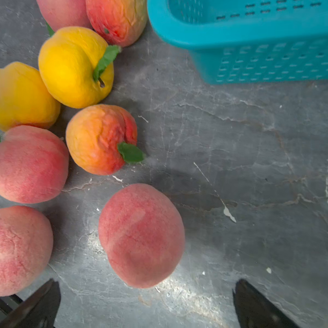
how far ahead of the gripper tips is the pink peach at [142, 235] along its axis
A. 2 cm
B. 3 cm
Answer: B. 3 cm
